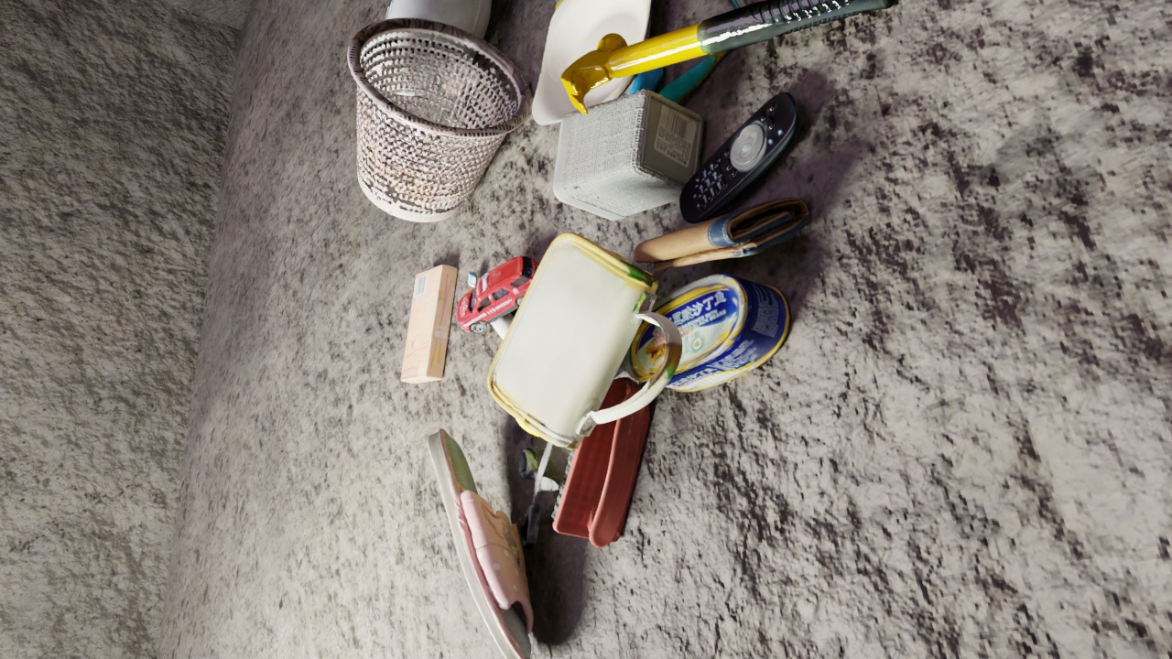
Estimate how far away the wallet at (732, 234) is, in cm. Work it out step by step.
Edges: (636, 262), (809, 209)
Physical span ≈ 14.1 cm
Span in pixels = √((809 - 636)² + (262 - 209)²) = 181 px
Focal length ≈ 840 px
Distance from the camera = focal length · physical span / span in pixels = 840 · 14.1 / 181 = 65.4 cm
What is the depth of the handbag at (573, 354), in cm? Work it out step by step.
Edges: (632, 264), (544, 440)
Physical span ≈ 16.5 cm
Span in pixels = √((632 - 544)² + (440 - 264)²) = 197 px
Distance from the camera = focal length · physical span / span in pixels = 840 · 16.5 / 197 = 70.4 cm
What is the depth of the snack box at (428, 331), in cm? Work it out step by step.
Edges: (437, 265), (419, 384)
Physical span ≈ 16.5 cm
Span in pixels = √((437 - 419)² + (384 - 265)²) = 120 px
Distance from the camera = focal length · physical span / span in pixels = 840 · 16.5 / 120 = 115.5 cm
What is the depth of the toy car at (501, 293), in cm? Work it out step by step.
Edges: (456, 309), (538, 264)
Physical span ≈ 10.6 cm
Span in pixels = √((538 - 456)² + (309 - 264)²) = 94 px
Distance from the camera = focal length · physical span / span in pixels = 840 · 10.6 / 94 = 94.7 cm
